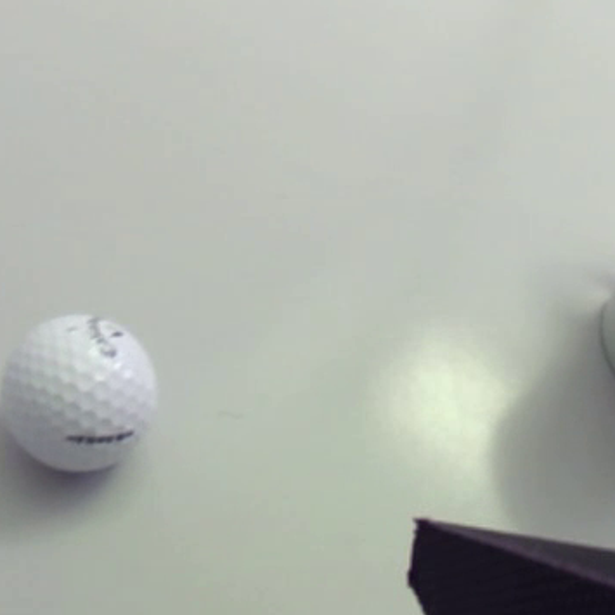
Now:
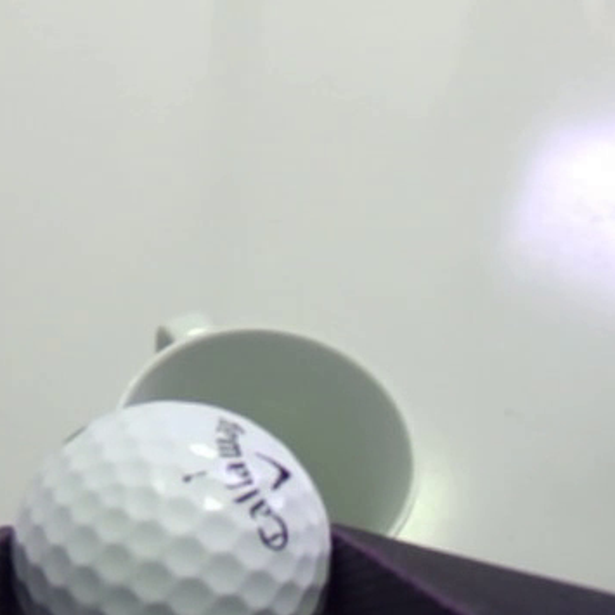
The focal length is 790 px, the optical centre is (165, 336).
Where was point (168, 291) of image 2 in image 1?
[591, 102]
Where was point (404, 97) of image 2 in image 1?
out of view
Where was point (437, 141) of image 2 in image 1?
out of view
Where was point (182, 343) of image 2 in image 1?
out of view
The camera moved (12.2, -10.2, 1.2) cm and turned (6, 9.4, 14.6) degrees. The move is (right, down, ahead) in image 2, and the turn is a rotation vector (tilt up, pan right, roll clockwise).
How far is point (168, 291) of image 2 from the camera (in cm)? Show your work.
In image 1: (591, 102)
Lens distortion: too large to triangulate
Depth ≈ 37.3 cm
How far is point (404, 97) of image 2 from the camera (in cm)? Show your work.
In image 1: out of view, so can't triangulate
Depth ≈ 49.6 cm
